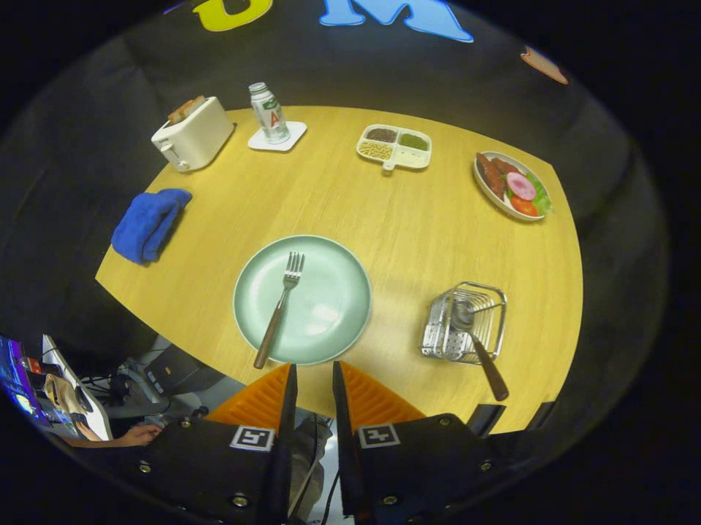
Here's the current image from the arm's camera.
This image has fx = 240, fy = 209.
Is the point at (491, 176) or the point at (336, 115) the nearer one?
[A] the point at (491, 176)
[B] the point at (336, 115)
[A]

What is the Euclidean distance between the point at (491, 176) and the pale green plate at (333, 292)?
[A] 82.7 centimeters
[B] 42.8 centimeters
[C] 22.2 centimeters
[B]

Depth of the point at (359, 233) from the viewer?
[A] 84.8 centimeters
[B] 40.0 centimeters
[C] 18.8 centimeters
[B]

Is the point at (380, 343) further back in the scene than the point at (339, 103)?
[A] No
[B] Yes
[A]

